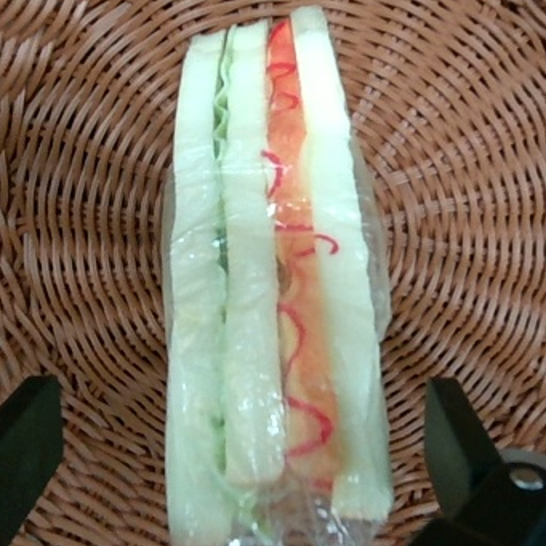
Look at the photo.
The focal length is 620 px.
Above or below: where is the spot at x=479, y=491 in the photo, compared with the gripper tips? below
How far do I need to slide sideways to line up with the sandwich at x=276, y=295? right 0.3 in
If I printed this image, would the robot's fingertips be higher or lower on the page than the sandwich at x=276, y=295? lower
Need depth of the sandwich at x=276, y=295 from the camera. roughly 5.8 in
